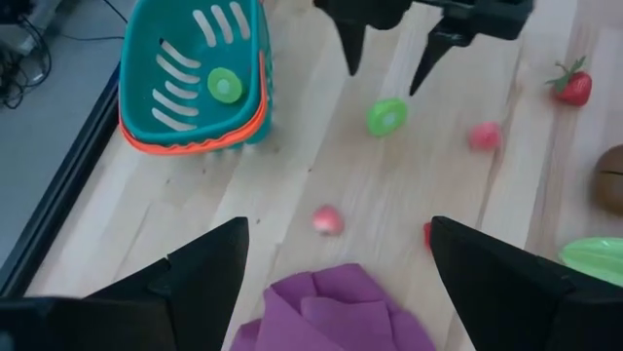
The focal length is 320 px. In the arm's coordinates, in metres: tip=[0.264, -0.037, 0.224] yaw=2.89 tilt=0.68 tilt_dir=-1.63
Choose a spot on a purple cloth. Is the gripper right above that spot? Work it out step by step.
Purple cloth: at (332, 312)
Going straight down, the gripper lands at: (359, 266)
Error right in the image ≈ -0.025 m
Error up in the image ≈ -0.040 m
Image right, in the arm's axes = (cos(yaw), sin(yaw)) = (cos(2.89), sin(2.89)) = (-0.969, 0.249)
Image up, in the arm's axes = (-sin(yaw), cos(yaw)) = (-0.249, -0.969)
Move = error right × image right + error up × image up = -0.025 × (-0.969, 0.249) + (-0.040) × (-0.249, -0.969) = (0.034, 0.033) m
Target = tip + move = (0.264, -0.037) + (0.034, 0.033) = (0.298, -0.004) m
Distance to move = √(0.034² + 0.033²) = 0.047 m
Lined up (within 0.02 m)? 0.047 ≥ 0.02, so no
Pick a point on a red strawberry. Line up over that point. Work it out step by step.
Red strawberry: at (571, 88)
Going straight down, the gripper lands at: (359, 266)
Error right in the image ≈ 0.226 m
Error up in the image ≈ 0.171 m
Image right, in the arm's axes = (cos(yaw), sin(yaw)) = (cos(2.89), sin(2.89)) = (-0.969, 0.249)
Image up, in the arm's axes = (-sin(yaw), cos(yaw)) = (-0.249, -0.969)
Move = error right × image right + error up × image up = 0.226 × (-0.969, 0.249) + 0.171 × (-0.249, -0.969) = (-0.262, -0.109) m
Target = tip + move = (0.264, -0.037) + (-0.262, -0.109) = (0.002, -0.146) m
Distance to move = √((-0.262)² + (-0.109)²) = 0.284 m
Lined up before moving (within 0.02 m)? 0.284 ≥ 0.02, so no
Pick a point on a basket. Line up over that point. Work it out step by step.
Basket: at (193, 40)
Going straight down, the gripper lands at: (359, 266)
Error right in the image ≈ -0.219 m
Error up in the image ≈ 0.311 m
Image right, in the arm's axes = (cos(yaw), sin(yaw)) = (cos(2.89), sin(2.89)) = (-0.969, 0.249)
Image up, in the arm's axes = (-sin(yaw), cos(yaw)) = (-0.249, -0.969)
Move = error right × image right + error up × image up = -0.219 × (-0.969, 0.249) + 0.311 × (-0.249, -0.969) = (0.135, -0.356) m
Target = tip + move = (0.264, -0.037) + (0.135, -0.356) = (0.399, -0.393) m
Distance to move = √(0.135² + (-0.356)²) = 0.381 m
Lined up before moving (within 0.02 m)? 0.381 ≥ 0.02, so no
